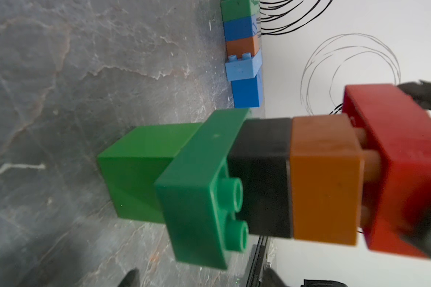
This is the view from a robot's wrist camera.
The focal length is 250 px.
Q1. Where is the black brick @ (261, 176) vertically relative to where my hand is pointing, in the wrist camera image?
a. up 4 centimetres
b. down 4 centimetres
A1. a.

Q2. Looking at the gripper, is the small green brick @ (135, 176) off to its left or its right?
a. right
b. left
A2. b.

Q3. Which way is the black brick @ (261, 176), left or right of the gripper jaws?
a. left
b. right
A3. b.

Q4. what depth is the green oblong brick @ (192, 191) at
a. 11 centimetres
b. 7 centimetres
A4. b.

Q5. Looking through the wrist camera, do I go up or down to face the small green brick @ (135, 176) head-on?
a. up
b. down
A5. a.

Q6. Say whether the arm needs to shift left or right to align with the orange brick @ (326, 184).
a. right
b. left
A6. a.

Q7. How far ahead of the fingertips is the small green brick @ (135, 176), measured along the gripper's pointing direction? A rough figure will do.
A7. 2 centimetres.

